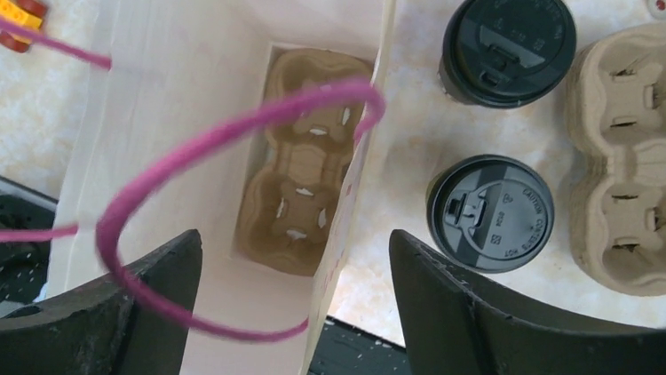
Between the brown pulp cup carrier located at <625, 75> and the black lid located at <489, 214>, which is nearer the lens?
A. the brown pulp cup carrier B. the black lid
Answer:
B
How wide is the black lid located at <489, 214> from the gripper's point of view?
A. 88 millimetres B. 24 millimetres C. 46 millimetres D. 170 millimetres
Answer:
A
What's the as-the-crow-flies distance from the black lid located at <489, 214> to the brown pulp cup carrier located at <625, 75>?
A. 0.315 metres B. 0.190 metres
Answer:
B
